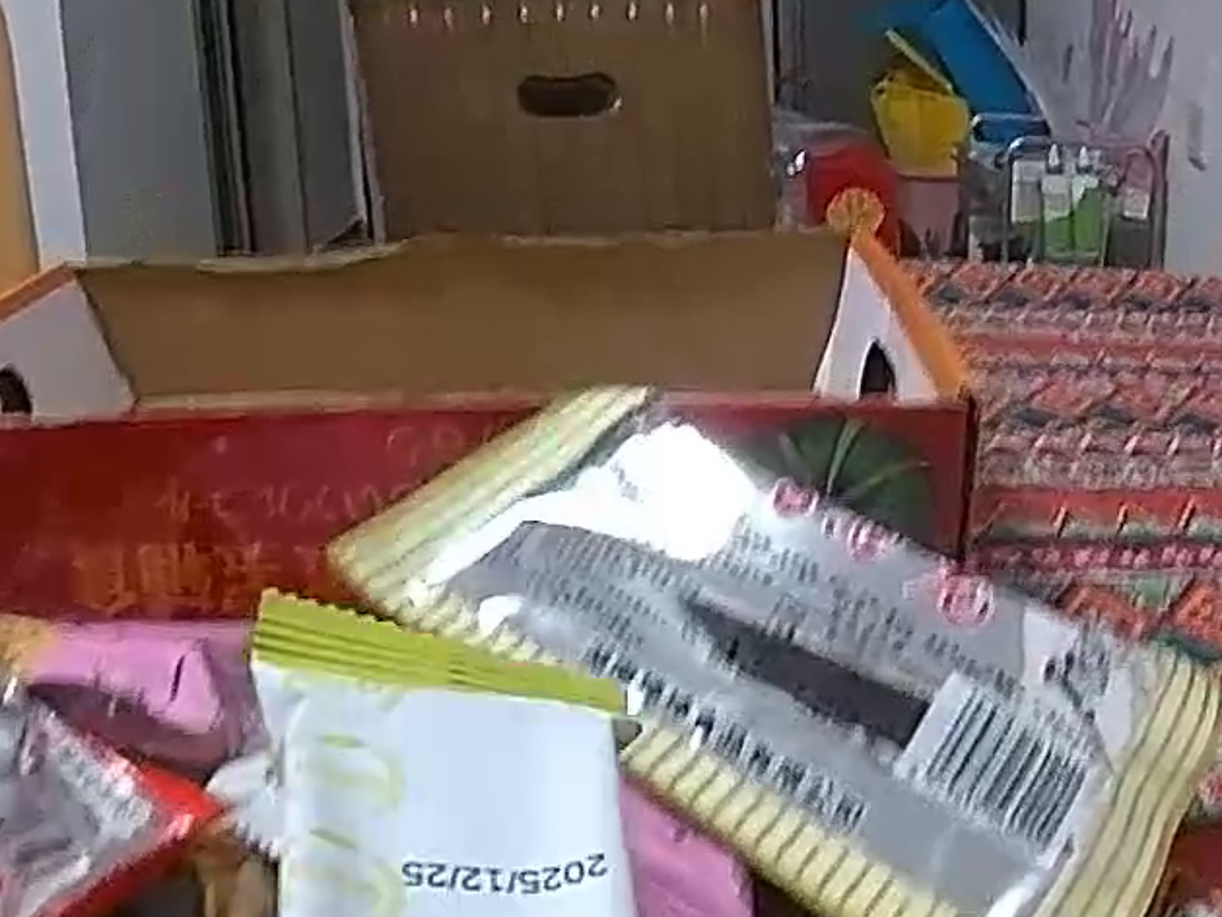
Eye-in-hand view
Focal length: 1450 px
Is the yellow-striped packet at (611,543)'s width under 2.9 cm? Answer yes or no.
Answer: No.
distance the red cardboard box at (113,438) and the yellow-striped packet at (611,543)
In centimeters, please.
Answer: Approximately 14.4 cm.
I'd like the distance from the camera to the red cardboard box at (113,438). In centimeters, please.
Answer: Approximately 36.4 cm.
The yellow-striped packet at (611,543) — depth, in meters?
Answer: Approximately 0.292 m.
